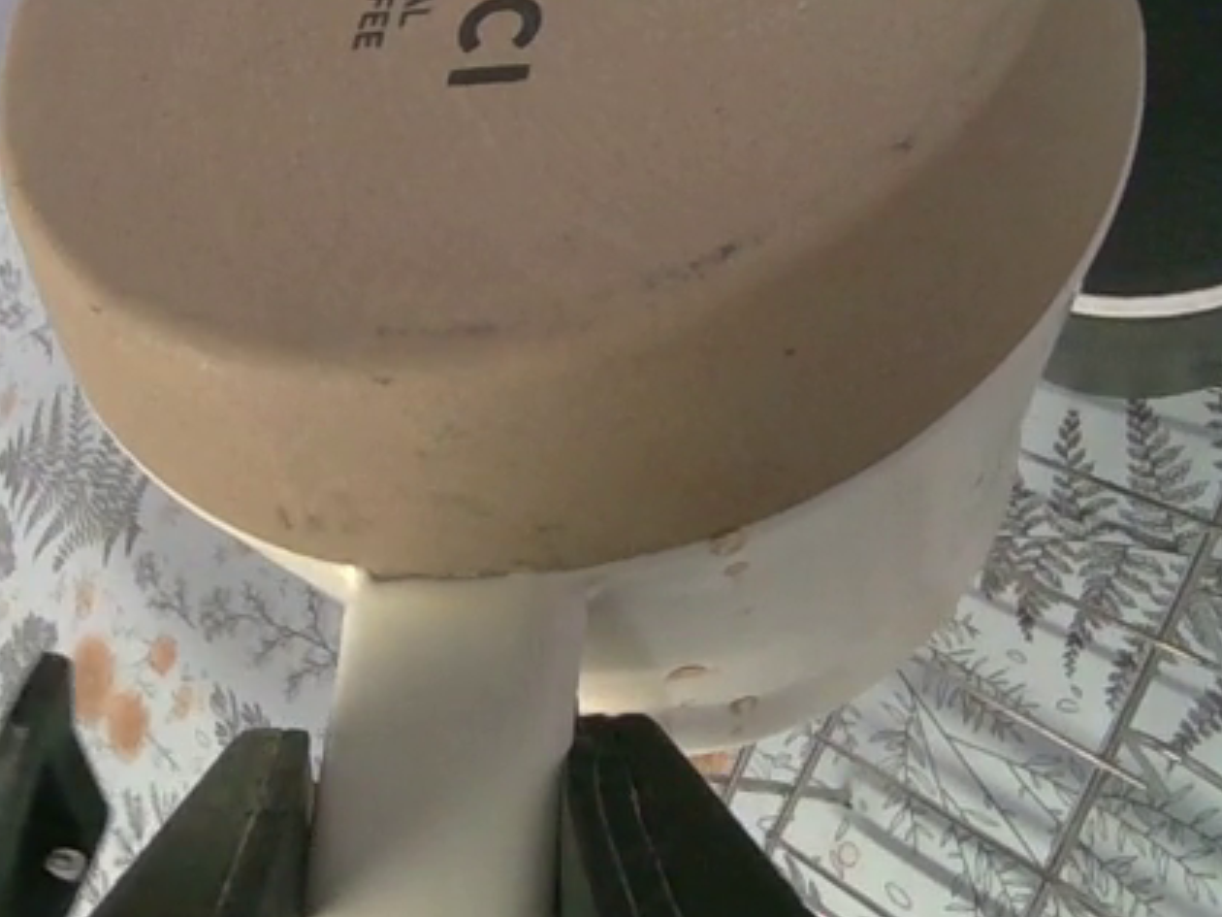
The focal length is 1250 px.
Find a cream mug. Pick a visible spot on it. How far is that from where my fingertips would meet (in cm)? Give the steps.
Where the fingertips would meet: at (455, 790), depth ≈ 9.5 cm
Cream mug: at (574, 56), depth ≈ 8.4 cm
Ahead = object depth - fingertip depth = 8.4 - 9.5 = -1.1 cm
Right of the fingertips ≈ 0.8 cm
Down from the fingertips ≈ -5.3 cm
Distance = √(ahead² + right² + down²) = √((-1.1)² + 0.8² + (-5.3)²) = 5.5 cm
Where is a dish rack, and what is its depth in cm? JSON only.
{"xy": [1011, 857], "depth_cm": 31.8}
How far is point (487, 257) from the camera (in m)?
0.077
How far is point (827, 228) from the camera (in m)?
0.071
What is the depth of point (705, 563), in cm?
8.5
